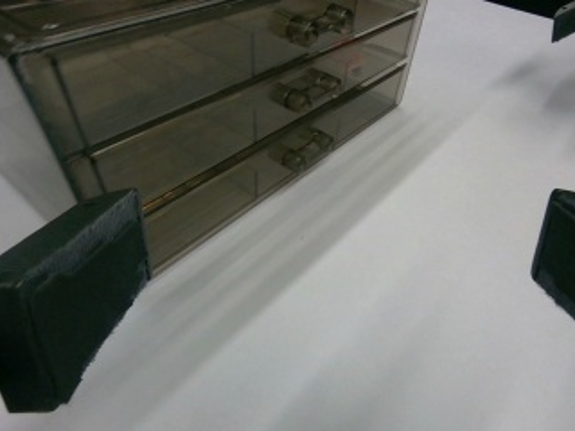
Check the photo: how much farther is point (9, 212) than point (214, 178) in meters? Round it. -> 0.03
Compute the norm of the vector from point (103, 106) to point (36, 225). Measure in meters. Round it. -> 0.11
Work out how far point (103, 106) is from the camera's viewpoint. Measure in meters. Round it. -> 0.12
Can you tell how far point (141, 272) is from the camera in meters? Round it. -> 0.09
